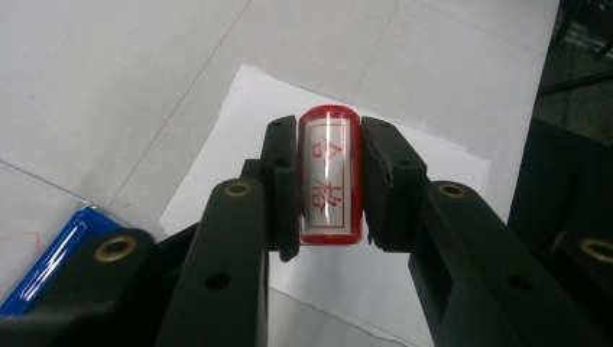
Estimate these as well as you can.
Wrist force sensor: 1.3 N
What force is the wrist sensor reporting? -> 1.3 N
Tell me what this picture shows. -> A black gripper is holding a small red object with a white label over white paper on a pale table.
Check whether the distance from the camera to point (142, 187) exceeds 30cm. Reply YES or NO. -> NO
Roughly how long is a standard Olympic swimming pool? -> An Olympic swimming pool is 50 metres long.
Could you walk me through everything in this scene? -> A black two-fingered gripper holds a small red object with a white label bearing red characters. Below it, white paper lies on a pale tabletop marked with thin seams. Something blue and shiny is at the left, and the area past the table's right edge is dark.
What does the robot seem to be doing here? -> Gripping a small labelled object
I want to know how far the white paper sheet at (451, 165) is from the camera. -> 18.2cm
